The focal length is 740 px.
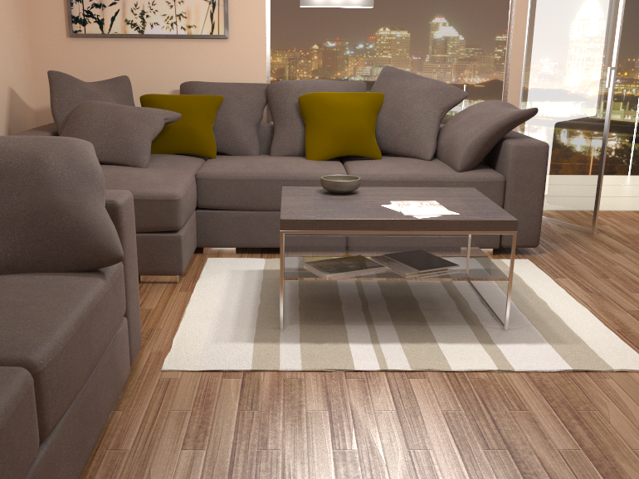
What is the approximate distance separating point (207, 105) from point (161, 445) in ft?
11.3

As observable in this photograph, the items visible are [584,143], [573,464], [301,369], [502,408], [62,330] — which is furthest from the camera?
[584,143]

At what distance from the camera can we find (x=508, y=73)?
6.13m

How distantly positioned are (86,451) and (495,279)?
2074 millimetres

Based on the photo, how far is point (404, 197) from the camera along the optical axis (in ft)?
13.0

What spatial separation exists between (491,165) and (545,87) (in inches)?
44.9

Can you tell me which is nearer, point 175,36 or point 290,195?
point 290,195

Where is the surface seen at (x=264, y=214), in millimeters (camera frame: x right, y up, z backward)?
(-363, 165, -4828)

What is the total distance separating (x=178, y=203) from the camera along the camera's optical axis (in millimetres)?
4142

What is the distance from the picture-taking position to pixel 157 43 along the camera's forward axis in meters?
5.94

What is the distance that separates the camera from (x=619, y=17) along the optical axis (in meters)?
5.22

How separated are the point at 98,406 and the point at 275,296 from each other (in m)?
1.71

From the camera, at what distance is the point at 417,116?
5.24 meters

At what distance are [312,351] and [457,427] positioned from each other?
85 cm

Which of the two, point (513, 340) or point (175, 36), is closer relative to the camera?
point (513, 340)

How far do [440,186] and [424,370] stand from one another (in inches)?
76.7

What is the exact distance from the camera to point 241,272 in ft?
14.7

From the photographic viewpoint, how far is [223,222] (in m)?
4.83

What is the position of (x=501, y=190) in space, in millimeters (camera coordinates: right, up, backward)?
(1187, 320, -4846)

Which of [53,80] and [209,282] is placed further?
[53,80]

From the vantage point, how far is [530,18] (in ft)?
19.6

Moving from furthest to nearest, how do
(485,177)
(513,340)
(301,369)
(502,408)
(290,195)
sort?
(485,177), (290,195), (513,340), (301,369), (502,408)

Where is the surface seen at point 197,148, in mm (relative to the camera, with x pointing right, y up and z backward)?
(-886, 660, -5368)
